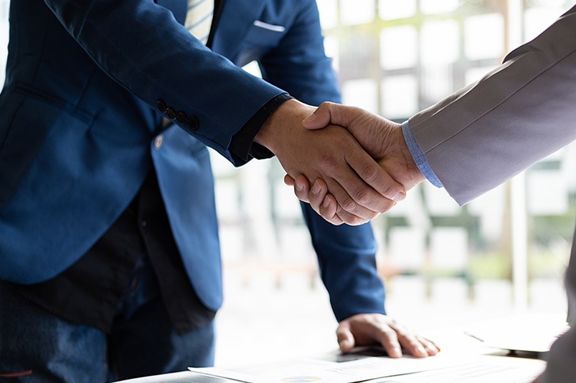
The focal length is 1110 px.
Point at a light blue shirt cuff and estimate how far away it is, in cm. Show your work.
Position in the image: (419, 156)
Edge pixels: (402, 124), (437, 187)
Size in the image = sqrt((437 - 402)^2 + (187 - 124)^2) = 72 px
True size ≈ 9.0 cm
Distance = focal length * true size / size in the image = 1110 * 9.0 / 72 = 138.8 cm
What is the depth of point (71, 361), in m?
1.361
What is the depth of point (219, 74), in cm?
133.1
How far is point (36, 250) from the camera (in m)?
1.342
